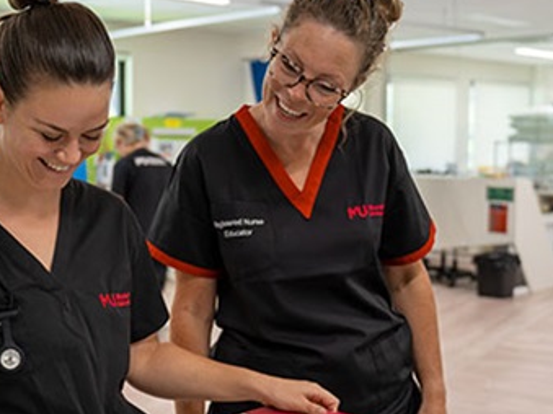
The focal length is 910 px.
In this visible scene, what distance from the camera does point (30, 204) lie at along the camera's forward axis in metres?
1.27

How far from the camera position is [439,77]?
13312 mm

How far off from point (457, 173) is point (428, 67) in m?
1.74

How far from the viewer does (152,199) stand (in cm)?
622

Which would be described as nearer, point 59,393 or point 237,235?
point 59,393

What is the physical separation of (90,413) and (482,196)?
7.70m

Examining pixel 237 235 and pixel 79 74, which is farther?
pixel 237 235

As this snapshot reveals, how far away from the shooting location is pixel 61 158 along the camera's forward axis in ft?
3.95

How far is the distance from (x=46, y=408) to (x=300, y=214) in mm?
680

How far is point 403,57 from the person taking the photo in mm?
12448

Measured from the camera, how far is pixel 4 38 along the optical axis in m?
1.21

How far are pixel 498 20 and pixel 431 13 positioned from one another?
867mm

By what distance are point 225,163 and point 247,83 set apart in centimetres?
973

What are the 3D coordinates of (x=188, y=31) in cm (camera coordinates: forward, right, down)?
(1076, -104, -207)

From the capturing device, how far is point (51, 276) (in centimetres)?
123

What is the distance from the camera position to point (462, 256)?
10077mm

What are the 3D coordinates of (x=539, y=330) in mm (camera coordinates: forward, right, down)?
(6870, 1915, 906)

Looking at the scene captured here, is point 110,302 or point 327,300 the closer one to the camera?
point 110,302

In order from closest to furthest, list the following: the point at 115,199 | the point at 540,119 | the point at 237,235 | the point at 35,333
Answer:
the point at 35,333 → the point at 115,199 → the point at 237,235 → the point at 540,119

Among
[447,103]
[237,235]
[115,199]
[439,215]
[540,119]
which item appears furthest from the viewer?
[447,103]

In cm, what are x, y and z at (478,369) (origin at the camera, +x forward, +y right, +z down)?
(564, 122, 99)

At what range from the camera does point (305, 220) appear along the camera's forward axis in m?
1.71

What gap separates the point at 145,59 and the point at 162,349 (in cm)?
916
